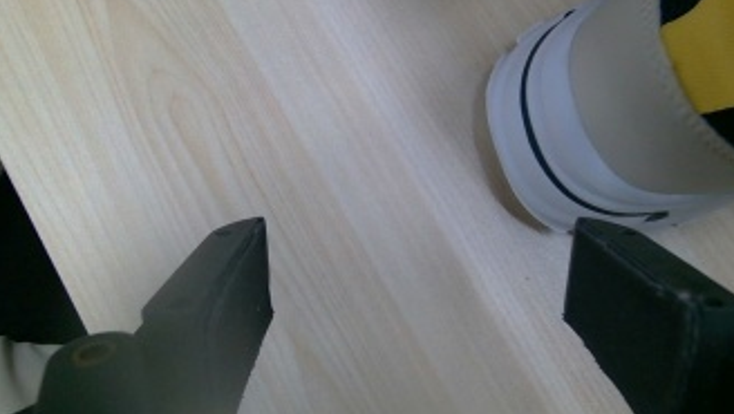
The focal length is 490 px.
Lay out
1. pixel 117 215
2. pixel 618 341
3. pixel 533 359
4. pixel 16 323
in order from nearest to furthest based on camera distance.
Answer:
pixel 618 341 → pixel 533 359 → pixel 117 215 → pixel 16 323

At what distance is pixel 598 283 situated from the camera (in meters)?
0.09

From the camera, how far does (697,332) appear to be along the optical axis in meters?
0.07

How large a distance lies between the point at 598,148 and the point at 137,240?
164 mm

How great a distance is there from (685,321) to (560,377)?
113 millimetres

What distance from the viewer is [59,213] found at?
193mm

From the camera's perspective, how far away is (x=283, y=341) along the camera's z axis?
0.18 m

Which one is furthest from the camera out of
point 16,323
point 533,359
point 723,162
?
point 16,323

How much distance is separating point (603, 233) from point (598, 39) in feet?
0.19

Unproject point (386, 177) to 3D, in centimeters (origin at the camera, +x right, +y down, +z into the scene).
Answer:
(0.7, -1.1, 18.1)

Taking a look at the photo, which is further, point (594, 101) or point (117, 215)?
point (117, 215)

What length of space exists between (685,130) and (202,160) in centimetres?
15.7

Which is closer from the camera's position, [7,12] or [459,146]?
[459,146]

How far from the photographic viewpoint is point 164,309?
0.233 feet

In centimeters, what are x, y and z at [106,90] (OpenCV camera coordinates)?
(-10.3, -4.6, 19.5)

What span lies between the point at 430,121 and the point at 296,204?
0.06m

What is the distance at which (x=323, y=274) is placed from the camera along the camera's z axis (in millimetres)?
180

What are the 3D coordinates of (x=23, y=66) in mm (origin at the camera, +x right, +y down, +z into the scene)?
(-139, -57, 200)

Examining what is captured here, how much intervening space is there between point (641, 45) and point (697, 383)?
74 millimetres

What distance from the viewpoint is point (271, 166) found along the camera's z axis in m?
0.19

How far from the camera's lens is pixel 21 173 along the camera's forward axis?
19.5 centimetres

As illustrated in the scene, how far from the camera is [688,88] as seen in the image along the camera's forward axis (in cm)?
9.9

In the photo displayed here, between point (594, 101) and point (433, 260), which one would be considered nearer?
point (594, 101)
